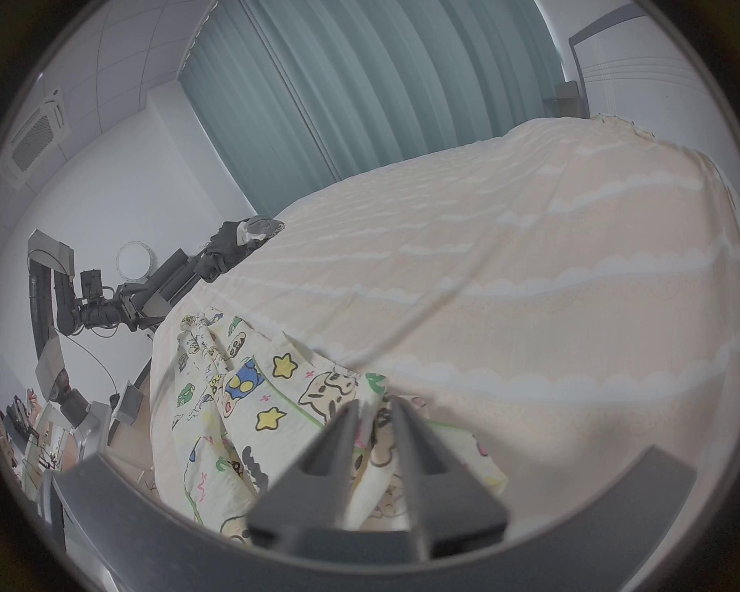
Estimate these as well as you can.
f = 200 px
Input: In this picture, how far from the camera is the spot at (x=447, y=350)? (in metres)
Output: The spot at (x=447, y=350) sits about 0.135 m away.
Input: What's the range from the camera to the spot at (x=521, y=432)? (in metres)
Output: The spot at (x=521, y=432) sits about 0.077 m away.
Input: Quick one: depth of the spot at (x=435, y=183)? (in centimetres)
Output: 43.6 cm or so.
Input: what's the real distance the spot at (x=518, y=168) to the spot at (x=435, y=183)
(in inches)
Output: 8.5 in
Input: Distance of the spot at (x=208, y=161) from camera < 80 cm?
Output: Nope
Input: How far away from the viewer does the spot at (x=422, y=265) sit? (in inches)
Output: Its depth is about 8.7 in.
